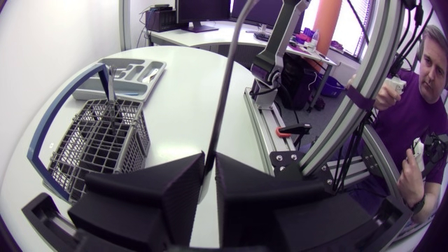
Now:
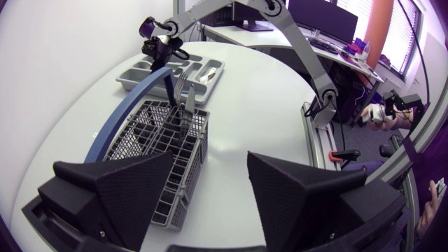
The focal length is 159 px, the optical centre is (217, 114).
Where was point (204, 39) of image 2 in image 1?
[151, 45]
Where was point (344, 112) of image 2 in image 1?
[298, 98]
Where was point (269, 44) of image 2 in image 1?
[213, 42]
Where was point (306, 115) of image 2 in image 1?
[248, 99]
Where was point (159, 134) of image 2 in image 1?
[97, 127]
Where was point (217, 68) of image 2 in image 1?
[159, 68]
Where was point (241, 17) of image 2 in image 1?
[185, 19]
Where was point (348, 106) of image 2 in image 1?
[302, 92]
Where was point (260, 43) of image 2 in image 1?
[205, 42]
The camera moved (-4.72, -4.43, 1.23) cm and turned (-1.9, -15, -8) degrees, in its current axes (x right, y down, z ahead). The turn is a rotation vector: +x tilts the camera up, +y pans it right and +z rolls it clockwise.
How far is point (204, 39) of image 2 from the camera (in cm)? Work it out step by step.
Same point in image 1: (151, 45)
Lens distortion: too large to triangulate
Depth by eye ~ 145.5 cm
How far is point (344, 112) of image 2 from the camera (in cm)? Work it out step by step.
Same point in image 1: (298, 98)
Lens distortion: too large to triangulate
Depth by eye ~ 141.3 cm
